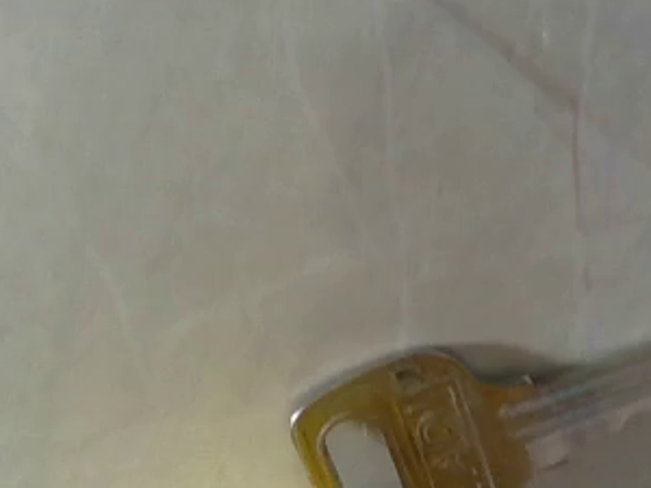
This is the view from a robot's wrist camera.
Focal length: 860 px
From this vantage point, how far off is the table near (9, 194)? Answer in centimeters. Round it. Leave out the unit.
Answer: 8
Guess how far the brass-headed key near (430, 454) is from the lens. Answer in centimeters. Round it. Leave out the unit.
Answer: 9
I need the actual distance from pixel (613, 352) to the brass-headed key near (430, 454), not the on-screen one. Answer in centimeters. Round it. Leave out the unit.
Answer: 2
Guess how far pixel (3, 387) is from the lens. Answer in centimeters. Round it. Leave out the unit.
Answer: 9
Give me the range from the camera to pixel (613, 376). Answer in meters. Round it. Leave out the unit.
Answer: 0.09
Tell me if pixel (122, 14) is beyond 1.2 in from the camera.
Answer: Yep.
